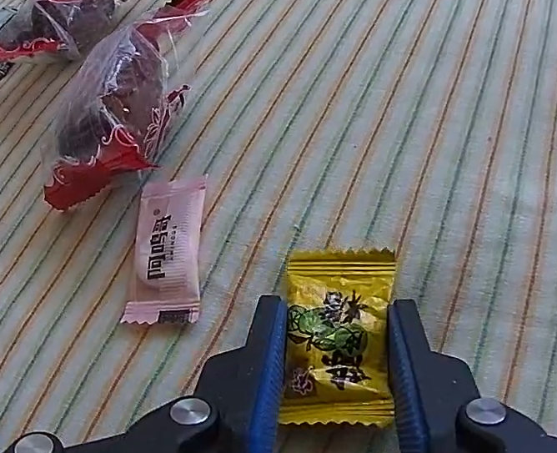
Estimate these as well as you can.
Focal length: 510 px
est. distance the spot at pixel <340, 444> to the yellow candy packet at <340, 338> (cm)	2.5
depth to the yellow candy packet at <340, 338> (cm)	11.6
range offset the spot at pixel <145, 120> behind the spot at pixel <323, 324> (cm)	2.9
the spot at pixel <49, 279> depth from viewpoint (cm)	15.1
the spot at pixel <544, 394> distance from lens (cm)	10.7
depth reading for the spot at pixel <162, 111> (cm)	15.6
